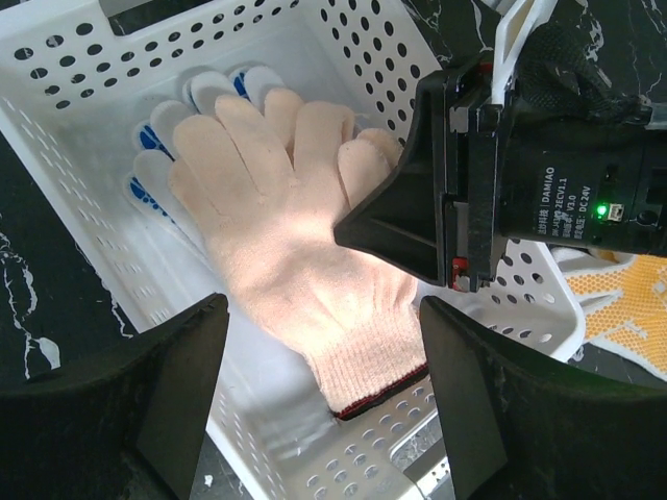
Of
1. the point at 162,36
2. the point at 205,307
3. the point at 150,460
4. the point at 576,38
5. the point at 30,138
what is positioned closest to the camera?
the point at 150,460

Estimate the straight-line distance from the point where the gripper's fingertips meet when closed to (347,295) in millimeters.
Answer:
99

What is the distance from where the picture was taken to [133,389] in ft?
0.255

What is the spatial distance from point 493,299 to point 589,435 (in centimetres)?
26.5

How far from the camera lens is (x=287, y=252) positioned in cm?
24.2

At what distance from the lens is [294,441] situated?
271mm

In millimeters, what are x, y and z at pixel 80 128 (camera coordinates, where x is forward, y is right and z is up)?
(252, -152, 78)

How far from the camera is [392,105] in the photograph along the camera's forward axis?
0.276 m

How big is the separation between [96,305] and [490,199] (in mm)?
229

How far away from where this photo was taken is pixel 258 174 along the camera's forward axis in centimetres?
24.5

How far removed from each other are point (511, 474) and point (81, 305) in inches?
9.82

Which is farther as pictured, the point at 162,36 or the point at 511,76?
the point at 162,36

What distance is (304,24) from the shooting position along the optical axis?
0.292m

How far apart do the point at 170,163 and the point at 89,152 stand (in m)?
0.050

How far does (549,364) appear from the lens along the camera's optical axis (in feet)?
0.274

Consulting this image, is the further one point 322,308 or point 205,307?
point 322,308

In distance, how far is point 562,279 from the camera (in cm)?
24.6

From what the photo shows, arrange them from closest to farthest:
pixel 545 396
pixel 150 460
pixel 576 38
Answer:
pixel 545 396 < pixel 150 460 < pixel 576 38

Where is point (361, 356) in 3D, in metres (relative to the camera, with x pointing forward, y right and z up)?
(0.264, 0.023, -0.067)

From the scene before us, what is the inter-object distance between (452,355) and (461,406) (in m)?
0.013

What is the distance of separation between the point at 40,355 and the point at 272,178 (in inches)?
6.77

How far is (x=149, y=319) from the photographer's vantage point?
0.183 metres

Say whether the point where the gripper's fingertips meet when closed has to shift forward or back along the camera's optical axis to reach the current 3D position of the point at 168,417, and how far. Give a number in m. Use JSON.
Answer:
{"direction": "back", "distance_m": 0.055}

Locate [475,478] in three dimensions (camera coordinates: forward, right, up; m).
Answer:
(0.094, 0.035, -0.052)

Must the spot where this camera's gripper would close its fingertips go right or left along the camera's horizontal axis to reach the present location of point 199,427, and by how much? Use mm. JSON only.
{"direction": "left", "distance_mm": 36}

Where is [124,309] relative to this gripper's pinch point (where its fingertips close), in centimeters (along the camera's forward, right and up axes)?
(2.7, -8.6, -0.6)
